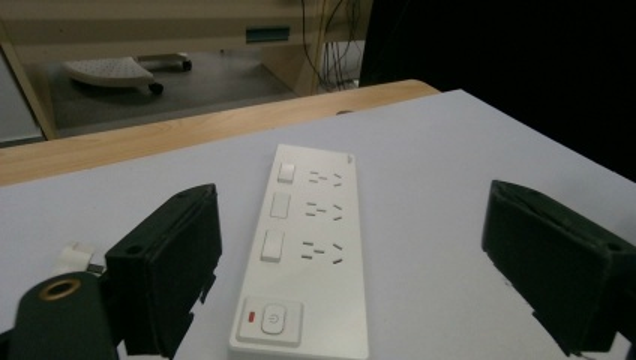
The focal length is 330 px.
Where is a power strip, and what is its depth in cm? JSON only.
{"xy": [300, 309], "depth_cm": 21.0}
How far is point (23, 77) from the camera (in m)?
1.076
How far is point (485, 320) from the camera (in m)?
0.251
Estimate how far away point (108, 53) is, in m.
1.186
